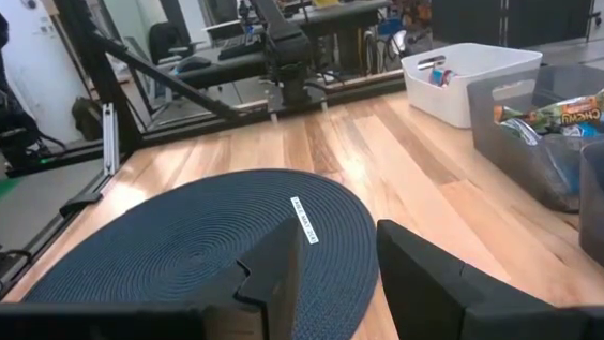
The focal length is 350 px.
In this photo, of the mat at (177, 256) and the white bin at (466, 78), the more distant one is the white bin.
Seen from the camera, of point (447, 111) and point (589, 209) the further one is point (447, 111).
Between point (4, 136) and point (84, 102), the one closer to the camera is point (4, 136).
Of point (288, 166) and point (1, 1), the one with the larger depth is point (1, 1).
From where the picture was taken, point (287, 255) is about 0.08m away.
